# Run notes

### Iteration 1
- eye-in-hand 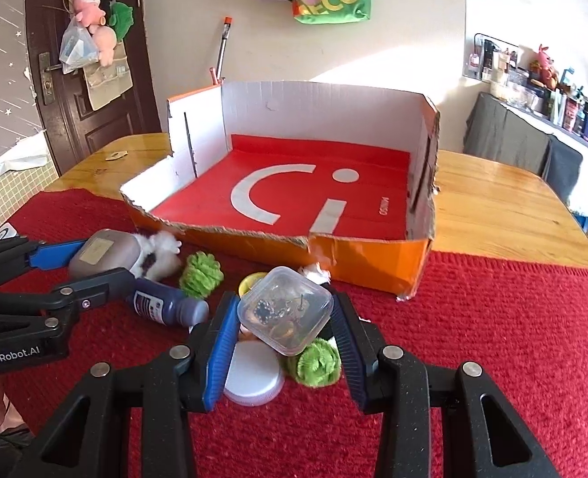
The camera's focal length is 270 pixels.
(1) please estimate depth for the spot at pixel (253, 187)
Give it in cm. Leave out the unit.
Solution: 30

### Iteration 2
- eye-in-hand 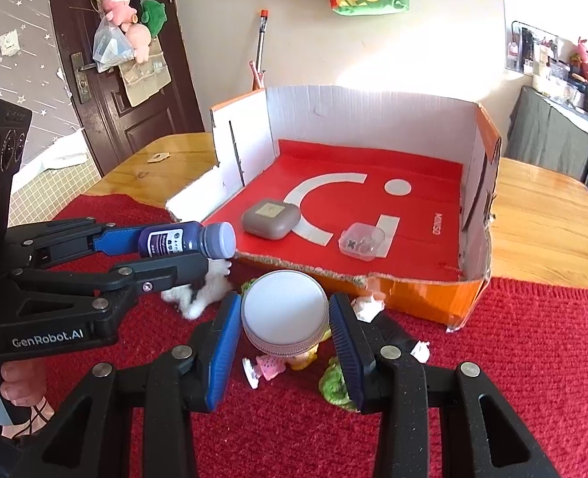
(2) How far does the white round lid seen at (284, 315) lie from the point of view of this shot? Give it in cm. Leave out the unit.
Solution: 11
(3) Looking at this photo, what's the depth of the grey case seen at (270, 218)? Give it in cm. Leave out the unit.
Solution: 25

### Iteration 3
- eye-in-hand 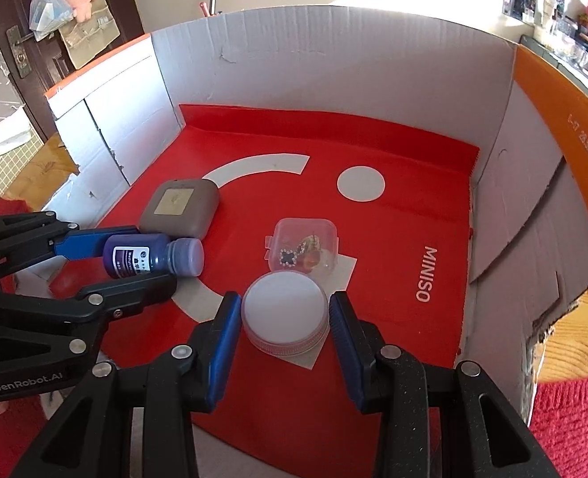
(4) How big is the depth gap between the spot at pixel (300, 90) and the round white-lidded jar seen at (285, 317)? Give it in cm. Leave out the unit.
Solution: 5
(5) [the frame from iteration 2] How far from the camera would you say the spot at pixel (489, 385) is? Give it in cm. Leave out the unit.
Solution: 6
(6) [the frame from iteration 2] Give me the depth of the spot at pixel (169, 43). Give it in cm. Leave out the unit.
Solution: 118
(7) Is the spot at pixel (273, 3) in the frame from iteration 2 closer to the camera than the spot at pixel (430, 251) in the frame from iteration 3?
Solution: no
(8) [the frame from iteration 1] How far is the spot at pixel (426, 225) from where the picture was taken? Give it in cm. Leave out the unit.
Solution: 18
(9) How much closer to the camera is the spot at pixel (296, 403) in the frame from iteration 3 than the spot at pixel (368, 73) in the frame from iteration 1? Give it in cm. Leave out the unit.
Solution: 98
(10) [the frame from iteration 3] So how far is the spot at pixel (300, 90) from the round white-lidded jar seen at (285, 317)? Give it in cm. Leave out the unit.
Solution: 14
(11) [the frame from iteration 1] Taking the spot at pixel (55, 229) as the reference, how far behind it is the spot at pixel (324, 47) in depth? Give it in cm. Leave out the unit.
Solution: 78
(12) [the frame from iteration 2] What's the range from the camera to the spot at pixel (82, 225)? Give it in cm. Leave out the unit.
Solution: 14
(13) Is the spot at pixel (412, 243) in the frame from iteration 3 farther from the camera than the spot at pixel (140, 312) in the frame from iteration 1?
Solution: no
